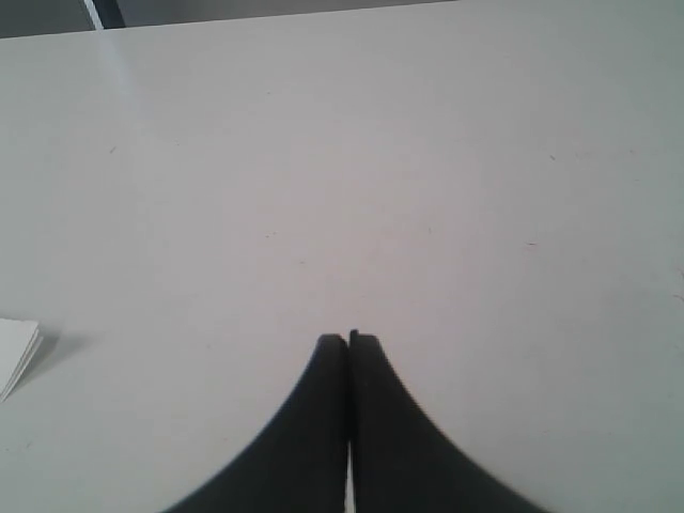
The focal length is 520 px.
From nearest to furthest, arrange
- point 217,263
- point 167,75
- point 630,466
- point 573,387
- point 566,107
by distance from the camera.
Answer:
point 630,466 < point 573,387 < point 217,263 < point 566,107 < point 167,75

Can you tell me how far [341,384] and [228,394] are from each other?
21.3 cm

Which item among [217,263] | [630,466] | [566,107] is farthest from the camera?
[566,107]

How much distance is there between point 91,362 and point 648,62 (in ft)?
1.877

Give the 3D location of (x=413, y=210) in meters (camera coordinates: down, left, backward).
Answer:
(-0.017, -0.056, -0.402)

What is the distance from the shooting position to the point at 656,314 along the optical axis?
30.9 cm

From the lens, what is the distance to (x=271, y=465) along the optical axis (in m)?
0.069

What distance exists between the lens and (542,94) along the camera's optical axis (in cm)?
51.8

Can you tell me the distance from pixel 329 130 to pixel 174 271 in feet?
0.691

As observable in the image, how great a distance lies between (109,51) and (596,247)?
2.010ft

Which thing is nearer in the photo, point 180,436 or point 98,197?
point 180,436

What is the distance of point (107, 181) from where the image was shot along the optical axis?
463 millimetres

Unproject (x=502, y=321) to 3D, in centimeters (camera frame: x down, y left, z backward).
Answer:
(5.2, -9.7, -31.3)

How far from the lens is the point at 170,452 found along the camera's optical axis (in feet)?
0.868

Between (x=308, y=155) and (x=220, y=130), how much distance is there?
10.2 cm

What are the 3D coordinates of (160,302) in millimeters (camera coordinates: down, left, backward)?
(46, 118, -347)

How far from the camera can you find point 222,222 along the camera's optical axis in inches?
16.05

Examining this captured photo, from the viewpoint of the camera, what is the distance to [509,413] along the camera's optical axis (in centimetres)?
26.7

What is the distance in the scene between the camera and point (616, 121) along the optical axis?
18.48 inches

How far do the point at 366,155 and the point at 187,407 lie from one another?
26.5 cm

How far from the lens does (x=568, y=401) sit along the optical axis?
27.0cm

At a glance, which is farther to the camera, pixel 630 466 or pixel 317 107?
pixel 317 107

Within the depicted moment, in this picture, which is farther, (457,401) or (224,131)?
(224,131)
